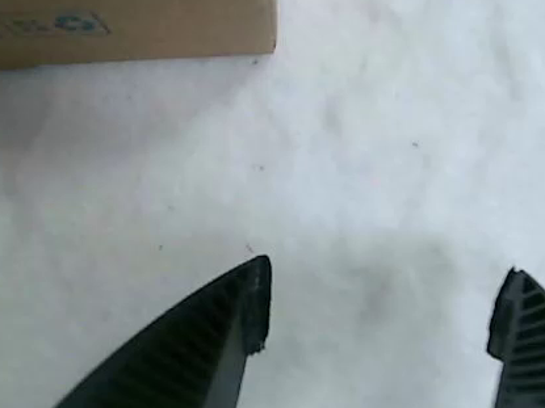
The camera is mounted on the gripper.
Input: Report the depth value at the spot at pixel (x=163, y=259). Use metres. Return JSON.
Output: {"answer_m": 0.166}
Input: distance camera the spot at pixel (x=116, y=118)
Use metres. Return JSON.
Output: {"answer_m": 0.172}
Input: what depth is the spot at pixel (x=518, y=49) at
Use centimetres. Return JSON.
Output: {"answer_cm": 17.0}
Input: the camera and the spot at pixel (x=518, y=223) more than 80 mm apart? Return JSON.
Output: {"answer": true}
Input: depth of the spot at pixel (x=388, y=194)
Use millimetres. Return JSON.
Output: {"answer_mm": 166}
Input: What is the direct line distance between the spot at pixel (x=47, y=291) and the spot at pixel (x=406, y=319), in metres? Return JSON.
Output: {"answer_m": 0.098}
